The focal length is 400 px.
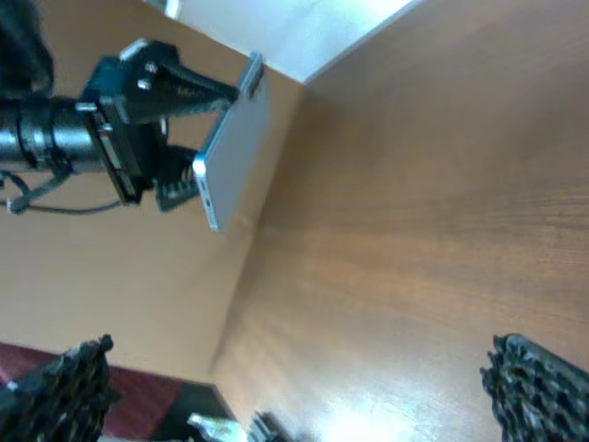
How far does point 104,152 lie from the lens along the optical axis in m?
0.283

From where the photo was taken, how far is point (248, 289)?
0.881m

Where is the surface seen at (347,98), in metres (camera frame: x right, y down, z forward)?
(0.104, -0.236, 0.767)

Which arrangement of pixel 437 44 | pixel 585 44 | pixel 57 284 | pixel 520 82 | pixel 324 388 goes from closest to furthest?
pixel 585 44 → pixel 520 82 → pixel 324 388 → pixel 437 44 → pixel 57 284

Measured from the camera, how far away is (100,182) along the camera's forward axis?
0.864m

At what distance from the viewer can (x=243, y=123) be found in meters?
0.316

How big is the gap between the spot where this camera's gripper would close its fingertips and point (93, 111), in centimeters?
23.6

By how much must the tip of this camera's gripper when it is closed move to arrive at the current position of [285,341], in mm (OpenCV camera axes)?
(-16, 165, 564)

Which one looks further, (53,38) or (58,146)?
(53,38)

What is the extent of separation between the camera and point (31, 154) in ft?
0.946

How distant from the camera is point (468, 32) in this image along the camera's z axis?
0.511m

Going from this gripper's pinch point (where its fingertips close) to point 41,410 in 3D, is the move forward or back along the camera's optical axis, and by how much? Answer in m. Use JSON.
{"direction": "back", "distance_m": 0.023}

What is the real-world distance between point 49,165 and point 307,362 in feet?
1.396

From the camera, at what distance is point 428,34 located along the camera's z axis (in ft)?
1.937

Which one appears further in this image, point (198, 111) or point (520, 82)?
point (520, 82)

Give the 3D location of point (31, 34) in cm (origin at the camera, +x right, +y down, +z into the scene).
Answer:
(-19.0, -13.5, 28.8)

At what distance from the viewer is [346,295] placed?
55.0cm

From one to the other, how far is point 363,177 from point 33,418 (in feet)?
1.890

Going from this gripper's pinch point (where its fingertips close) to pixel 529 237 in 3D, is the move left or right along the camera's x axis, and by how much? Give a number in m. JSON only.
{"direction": "right", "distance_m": 0.201}

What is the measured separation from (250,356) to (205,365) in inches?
8.60

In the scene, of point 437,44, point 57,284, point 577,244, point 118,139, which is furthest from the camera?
point 57,284

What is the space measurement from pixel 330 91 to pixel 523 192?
576mm

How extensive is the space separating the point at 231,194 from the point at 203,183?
0.055 m

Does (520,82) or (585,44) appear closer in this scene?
(585,44)

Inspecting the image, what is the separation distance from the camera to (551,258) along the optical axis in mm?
314

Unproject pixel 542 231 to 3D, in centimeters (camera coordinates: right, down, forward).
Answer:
(20.9, 0.9, 32.9)

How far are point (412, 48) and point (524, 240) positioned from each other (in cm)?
40.0
